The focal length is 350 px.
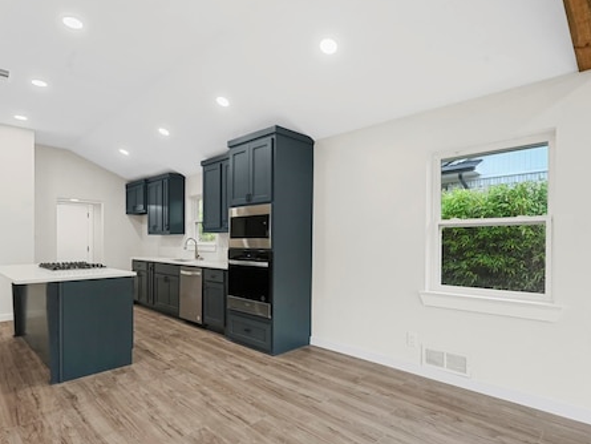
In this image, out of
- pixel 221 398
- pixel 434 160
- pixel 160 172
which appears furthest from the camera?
pixel 160 172

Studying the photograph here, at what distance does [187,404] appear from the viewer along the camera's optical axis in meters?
2.52

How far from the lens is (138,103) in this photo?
175 inches

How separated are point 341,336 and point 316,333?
37 centimetres

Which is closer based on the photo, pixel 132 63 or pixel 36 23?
pixel 36 23

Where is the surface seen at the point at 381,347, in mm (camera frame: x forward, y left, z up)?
(3498, -856, -1269)

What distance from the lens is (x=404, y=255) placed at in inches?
134

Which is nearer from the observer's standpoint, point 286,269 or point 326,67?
point 326,67

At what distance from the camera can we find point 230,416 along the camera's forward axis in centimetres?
236

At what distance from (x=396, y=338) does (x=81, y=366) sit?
9.65 ft

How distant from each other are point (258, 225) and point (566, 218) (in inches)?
107

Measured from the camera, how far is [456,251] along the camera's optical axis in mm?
3272

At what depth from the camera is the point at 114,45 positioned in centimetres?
318

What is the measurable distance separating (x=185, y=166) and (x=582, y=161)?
207 inches

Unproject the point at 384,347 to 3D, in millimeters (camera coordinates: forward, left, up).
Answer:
(3478, -877, -1261)

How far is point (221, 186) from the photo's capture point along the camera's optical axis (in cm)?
509

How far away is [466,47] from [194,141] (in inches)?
141

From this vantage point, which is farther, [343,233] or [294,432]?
[343,233]

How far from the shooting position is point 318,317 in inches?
161

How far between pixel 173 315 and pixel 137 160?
289 centimetres

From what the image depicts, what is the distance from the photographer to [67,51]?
327 centimetres

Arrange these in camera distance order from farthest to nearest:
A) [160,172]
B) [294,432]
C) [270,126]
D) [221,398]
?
1. [160,172]
2. [270,126]
3. [221,398]
4. [294,432]

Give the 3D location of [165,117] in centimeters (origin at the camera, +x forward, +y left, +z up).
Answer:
(461, 173, 136)
